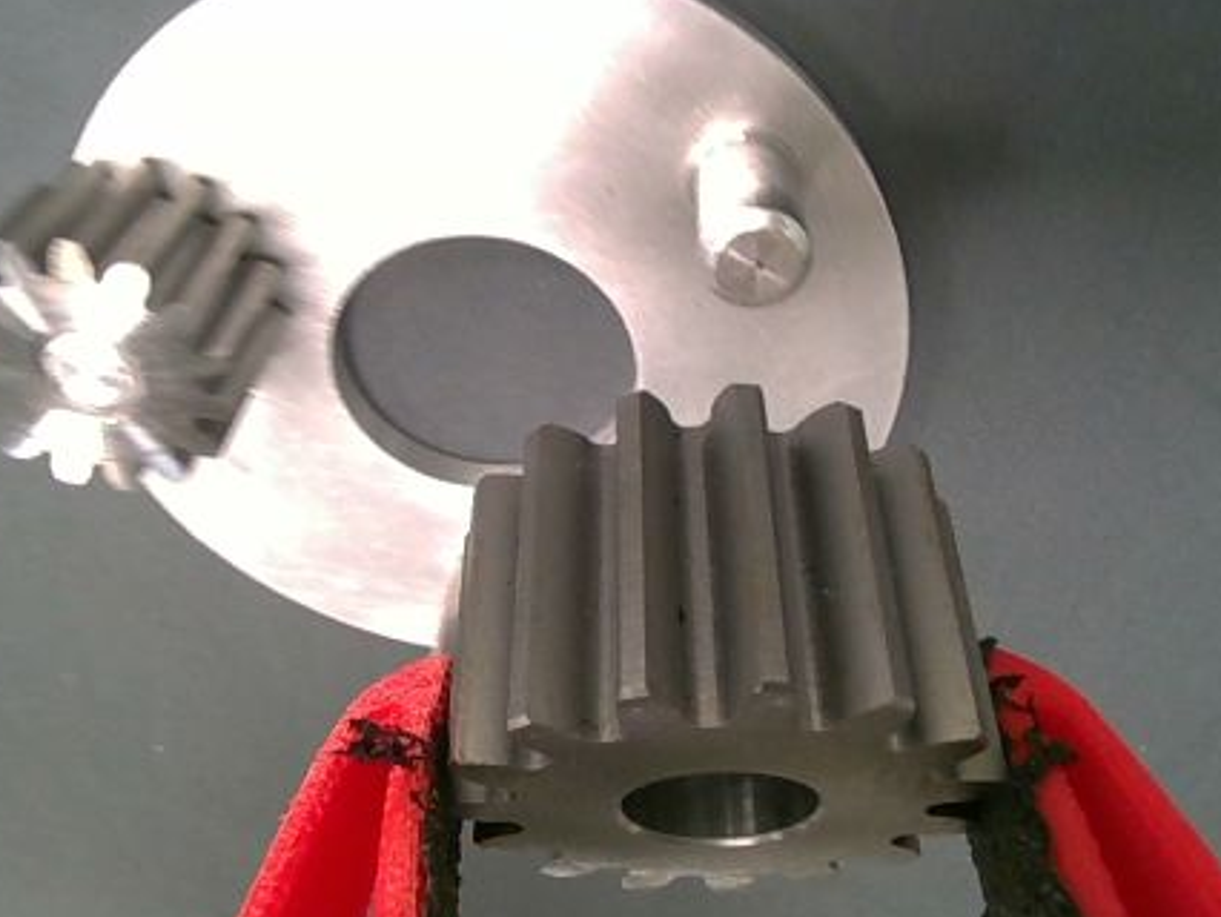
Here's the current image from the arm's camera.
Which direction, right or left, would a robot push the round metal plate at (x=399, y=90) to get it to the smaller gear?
left
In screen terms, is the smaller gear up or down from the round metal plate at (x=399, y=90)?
down
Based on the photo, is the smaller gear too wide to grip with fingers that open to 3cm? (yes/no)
yes
